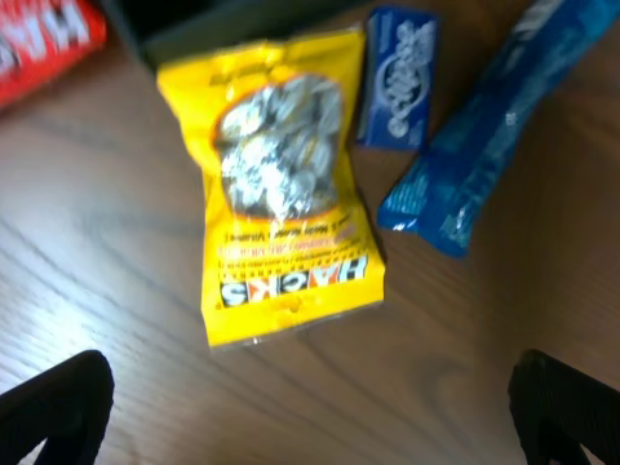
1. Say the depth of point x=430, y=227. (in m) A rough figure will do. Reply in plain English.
From the lens, point x=430, y=227 is about 0.25 meters away.
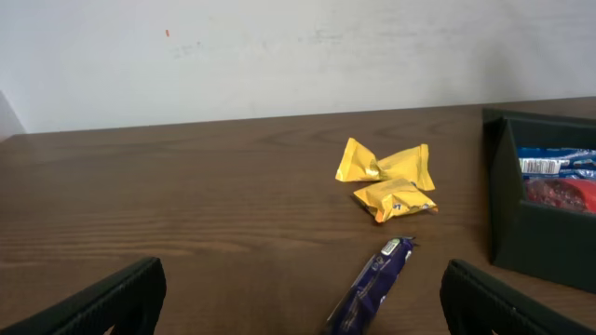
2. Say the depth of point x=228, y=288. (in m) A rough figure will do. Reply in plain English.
From the lens, point x=228, y=288 is about 0.28 meters away.
